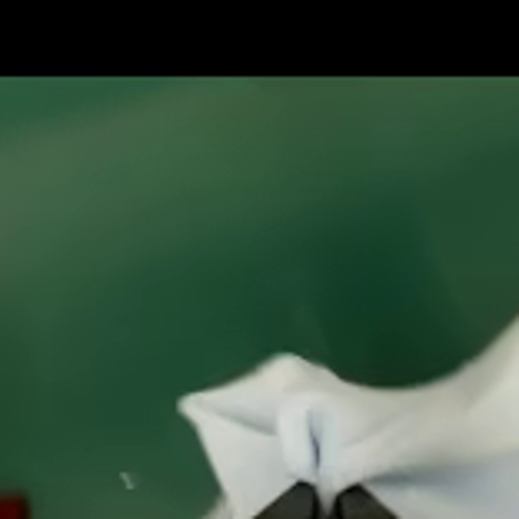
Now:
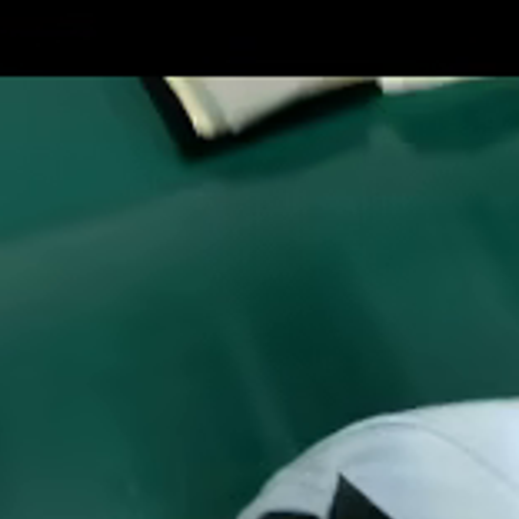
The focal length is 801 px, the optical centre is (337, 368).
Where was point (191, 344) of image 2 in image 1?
[214, 265]
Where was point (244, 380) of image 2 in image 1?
[264, 301]
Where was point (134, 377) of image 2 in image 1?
[157, 295]
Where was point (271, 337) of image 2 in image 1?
[293, 260]
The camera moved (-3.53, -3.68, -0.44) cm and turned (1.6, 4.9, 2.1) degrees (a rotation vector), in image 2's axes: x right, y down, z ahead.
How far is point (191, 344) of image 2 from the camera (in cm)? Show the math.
Same point in image 1: (214, 265)
Lens distortion: small
With the camera's turn undone = (214, 265) rotated by (-1.6, -4.9, -2.1) degrees = (140, 292)
Disparity in y = 292 - 344 = -52 px
Pixels from centre = 292 - 368 = -76 px
Depth = (focal length * move down - pixels from centre * move ahead) / disparity = (801 * (-3.68) - (-76) * (-0.44)) / (-52) = (-2947.68 - 33.44) / (-52) = -2981.12 / (-52) = 57.3 cm
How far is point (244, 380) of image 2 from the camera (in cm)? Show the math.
Same point in image 1: (264, 301)
Lens distortion: small
With the camera's turn undone = (264, 301) rotated by (-1.6, -4.9, -2.1) degrees = (192, 327)
Disparity in y = 327 - 380 = -53 px
Pixels from centre = 327 - 368 = -41 px
Depth = (focal length * move down - pixels from centre * move ahead) / disparity = (801 * (-3.68) - (-41) * (-0.44)) / (-53) = (-2947.68 - 18.04) / (-53) = -2965.72 / (-53) = 56.0 cm
